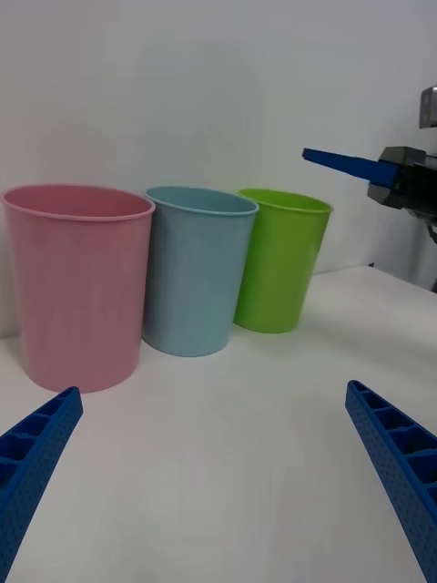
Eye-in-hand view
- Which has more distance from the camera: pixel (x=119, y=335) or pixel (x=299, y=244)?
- It would be pixel (x=299, y=244).
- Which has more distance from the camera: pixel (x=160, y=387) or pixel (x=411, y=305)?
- It would be pixel (x=411, y=305).
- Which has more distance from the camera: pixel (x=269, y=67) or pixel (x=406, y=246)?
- It would be pixel (x=406, y=246).
